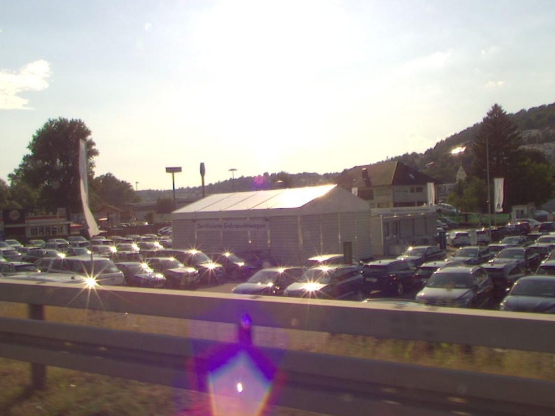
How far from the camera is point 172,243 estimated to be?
43876 millimetres

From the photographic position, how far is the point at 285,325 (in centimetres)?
2024

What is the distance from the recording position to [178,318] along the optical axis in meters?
22.3

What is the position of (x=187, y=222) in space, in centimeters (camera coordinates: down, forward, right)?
(104, 4303, -684)

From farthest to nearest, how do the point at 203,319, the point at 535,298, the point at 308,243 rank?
the point at 308,243, the point at 203,319, the point at 535,298

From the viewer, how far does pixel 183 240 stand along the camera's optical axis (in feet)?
142

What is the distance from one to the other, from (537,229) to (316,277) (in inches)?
2557

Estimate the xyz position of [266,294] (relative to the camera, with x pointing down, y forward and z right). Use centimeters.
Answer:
(325, 2251, -43)

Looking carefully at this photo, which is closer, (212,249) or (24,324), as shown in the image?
(24,324)

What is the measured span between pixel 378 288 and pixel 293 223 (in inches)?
495

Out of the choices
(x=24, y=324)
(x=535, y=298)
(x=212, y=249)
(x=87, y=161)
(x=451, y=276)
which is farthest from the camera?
(x=212, y=249)

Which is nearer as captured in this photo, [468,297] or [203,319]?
[468,297]

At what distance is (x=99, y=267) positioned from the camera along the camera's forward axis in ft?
93.7

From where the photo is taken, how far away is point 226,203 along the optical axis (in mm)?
44528

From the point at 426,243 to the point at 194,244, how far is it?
2417cm

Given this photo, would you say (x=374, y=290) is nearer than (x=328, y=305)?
No

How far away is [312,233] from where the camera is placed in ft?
126

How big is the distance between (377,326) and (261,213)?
973 inches

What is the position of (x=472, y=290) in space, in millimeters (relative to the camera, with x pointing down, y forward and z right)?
(2626, 19459, 6427)

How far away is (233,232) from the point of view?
4048 cm

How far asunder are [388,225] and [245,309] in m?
29.3

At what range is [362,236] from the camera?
44334mm

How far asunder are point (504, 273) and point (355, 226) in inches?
804
